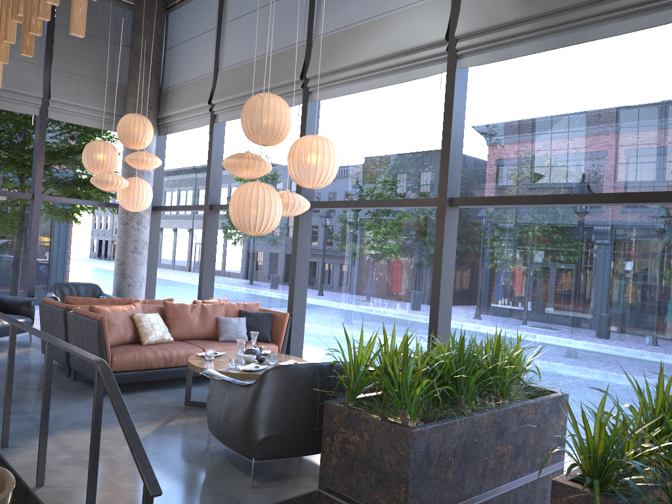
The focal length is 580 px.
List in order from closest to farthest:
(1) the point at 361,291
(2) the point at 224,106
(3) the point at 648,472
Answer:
(3) the point at 648,472 → (1) the point at 361,291 → (2) the point at 224,106

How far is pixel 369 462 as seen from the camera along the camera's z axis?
3.30 m

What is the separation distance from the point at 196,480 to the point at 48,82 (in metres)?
7.34

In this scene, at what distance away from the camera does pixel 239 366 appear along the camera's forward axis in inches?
196

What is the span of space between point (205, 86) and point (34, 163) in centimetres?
285

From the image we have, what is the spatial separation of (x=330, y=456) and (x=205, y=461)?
3.08 ft

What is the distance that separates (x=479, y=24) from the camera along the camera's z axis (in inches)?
198

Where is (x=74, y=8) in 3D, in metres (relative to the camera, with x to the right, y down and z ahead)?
(-2.04, -1.90, 4.54)

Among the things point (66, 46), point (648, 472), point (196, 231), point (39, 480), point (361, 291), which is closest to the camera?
point (648, 472)

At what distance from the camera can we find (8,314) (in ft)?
24.7

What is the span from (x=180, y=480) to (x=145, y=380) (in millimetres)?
2168

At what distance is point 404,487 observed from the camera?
3.10 metres

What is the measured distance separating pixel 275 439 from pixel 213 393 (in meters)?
0.62

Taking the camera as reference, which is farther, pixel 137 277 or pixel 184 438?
pixel 137 277

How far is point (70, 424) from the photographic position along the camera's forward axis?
14.7ft

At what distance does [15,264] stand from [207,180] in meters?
4.59

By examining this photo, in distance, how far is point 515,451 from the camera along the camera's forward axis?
151 inches

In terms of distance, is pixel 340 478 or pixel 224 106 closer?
pixel 340 478

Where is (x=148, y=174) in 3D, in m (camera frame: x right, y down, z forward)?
(-2.99, -1.24, 9.30)

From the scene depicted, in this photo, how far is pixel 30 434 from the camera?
4.18 meters

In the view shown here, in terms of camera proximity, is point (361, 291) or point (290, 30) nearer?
point (361, 291)

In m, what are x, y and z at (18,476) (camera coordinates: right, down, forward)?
(-1.90, 1.34, 3.48)

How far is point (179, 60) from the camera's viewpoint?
30.1ft
